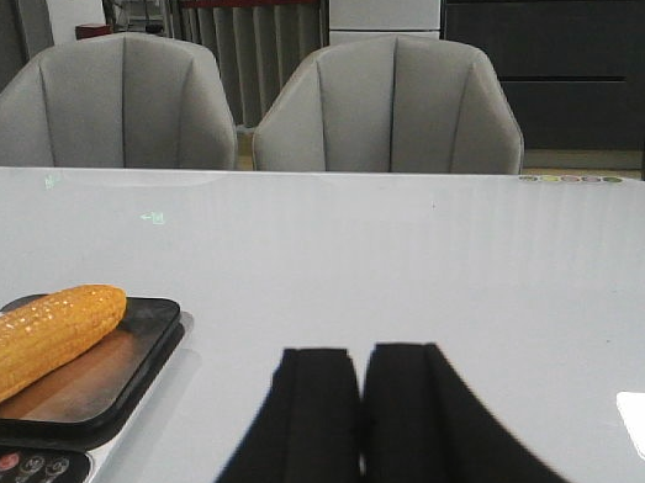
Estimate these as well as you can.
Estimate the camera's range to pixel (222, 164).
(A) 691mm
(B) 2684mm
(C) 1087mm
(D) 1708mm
C
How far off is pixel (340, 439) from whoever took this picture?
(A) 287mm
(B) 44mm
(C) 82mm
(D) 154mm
C
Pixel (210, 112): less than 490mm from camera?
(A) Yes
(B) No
B
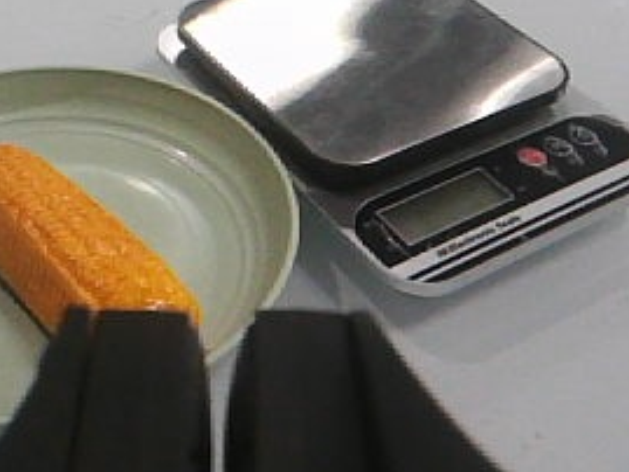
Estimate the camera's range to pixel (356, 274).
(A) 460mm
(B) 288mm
A
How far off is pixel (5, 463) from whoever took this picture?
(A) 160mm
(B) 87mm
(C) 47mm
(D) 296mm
B
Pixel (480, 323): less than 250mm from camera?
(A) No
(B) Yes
A
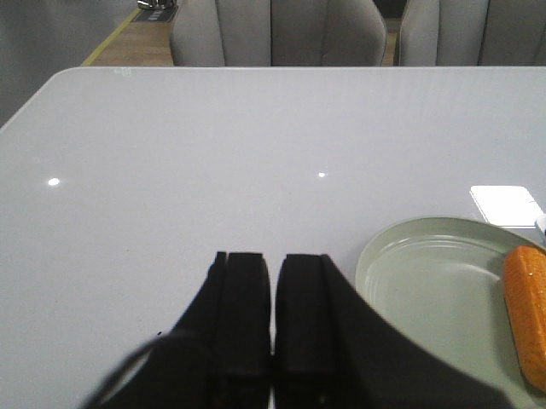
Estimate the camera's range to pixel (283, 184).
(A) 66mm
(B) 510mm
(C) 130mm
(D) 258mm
B
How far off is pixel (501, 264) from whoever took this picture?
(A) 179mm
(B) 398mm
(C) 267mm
B
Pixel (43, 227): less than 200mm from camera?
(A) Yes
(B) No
B
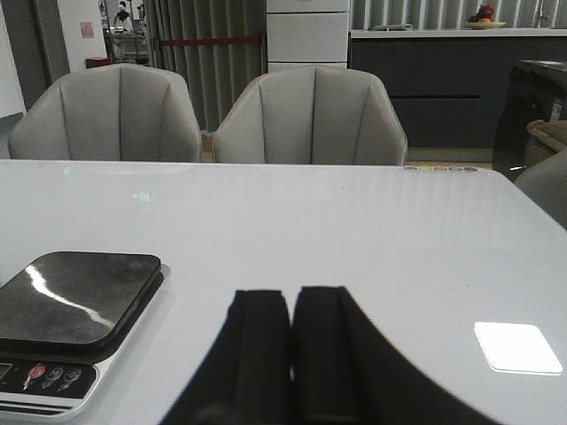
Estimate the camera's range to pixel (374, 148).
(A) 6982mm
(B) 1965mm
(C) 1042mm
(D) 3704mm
C
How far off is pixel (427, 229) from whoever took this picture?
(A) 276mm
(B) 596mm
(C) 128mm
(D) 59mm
B
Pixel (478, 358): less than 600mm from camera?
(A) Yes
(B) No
A
